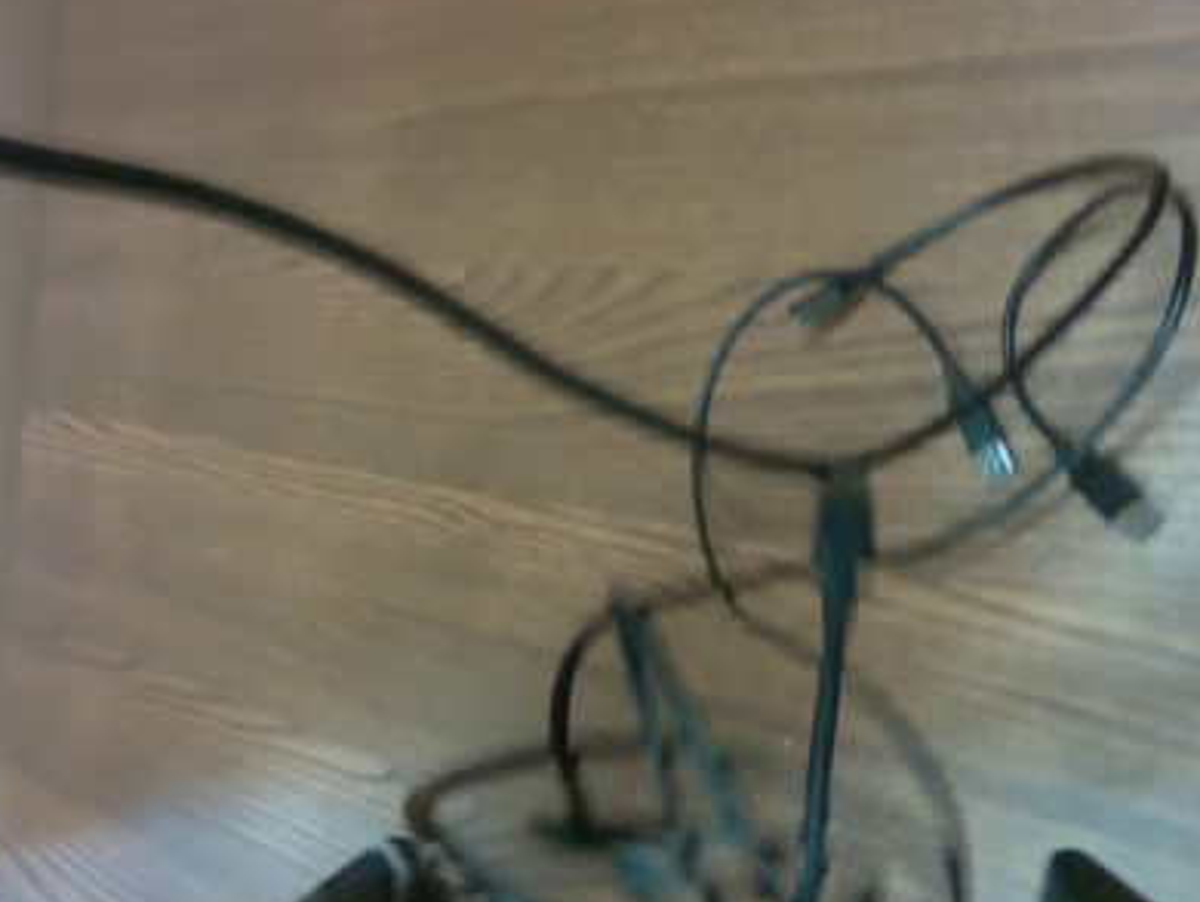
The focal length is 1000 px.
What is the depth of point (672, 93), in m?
0.48
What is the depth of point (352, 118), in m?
0.59
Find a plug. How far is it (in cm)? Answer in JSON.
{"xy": [1112, 491], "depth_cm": 37.3}
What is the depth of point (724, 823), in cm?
45.6
